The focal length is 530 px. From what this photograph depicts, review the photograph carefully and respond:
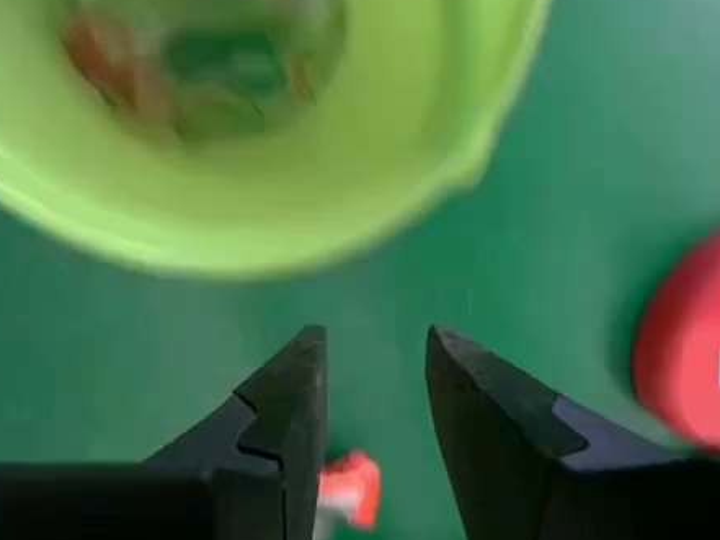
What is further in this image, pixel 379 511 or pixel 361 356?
pixel 379 511

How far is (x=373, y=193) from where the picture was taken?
141 millimetres

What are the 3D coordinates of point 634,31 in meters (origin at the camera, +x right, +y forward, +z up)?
(0.134, 0.262, 0.117)

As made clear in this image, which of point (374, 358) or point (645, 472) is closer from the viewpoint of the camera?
point (645, 472)

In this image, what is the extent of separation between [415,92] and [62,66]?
0.386 ft

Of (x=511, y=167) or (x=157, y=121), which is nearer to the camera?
(x=157, y=121)

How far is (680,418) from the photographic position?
325 mm

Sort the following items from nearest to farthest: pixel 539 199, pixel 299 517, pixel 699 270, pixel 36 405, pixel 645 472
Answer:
pixel 645 472 → pixel 299 517 → pixel 36 405 → pixel 539 199 → pixel 699 270

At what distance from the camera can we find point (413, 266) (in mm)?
270

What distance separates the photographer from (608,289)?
31.1 cm

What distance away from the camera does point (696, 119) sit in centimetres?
28.9

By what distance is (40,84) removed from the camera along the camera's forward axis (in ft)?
0.488

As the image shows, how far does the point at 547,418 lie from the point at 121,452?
0.814 feet

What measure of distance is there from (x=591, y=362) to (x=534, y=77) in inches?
6.83

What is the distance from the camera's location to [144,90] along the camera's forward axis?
18.7 cm

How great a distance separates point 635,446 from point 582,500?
0.012 m

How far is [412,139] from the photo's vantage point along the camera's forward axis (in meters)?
0.147

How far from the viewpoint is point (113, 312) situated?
0.773 feet

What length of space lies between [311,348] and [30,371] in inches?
7.93

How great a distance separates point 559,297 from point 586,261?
0.082 feet

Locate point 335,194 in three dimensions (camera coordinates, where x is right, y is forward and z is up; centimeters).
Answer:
(-0.7, 14.7, 2.1)

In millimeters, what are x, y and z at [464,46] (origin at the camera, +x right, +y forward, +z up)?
(27, 140, 59)

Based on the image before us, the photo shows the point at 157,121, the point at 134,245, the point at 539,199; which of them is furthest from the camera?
the point at 539,199
